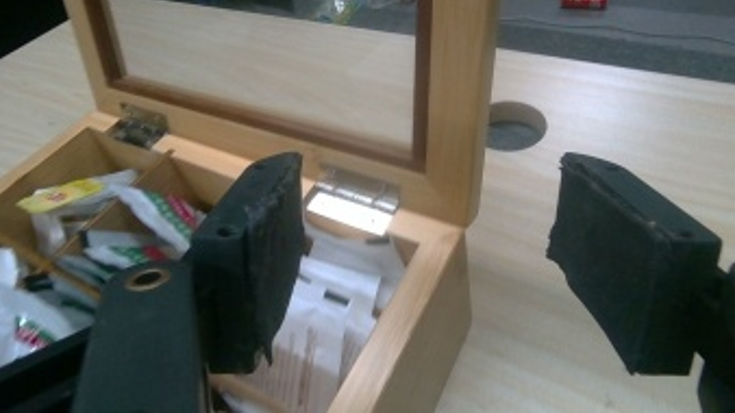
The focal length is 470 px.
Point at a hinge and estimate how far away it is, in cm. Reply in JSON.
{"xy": [138, 129], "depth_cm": 25.2}
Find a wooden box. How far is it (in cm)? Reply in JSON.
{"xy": [327, 114], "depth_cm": 19.8}
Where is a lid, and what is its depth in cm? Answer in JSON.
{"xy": [264, 83], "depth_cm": 21.2}
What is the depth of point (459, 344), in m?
0.211
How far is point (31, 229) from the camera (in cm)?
24.0
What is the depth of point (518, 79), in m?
0.350
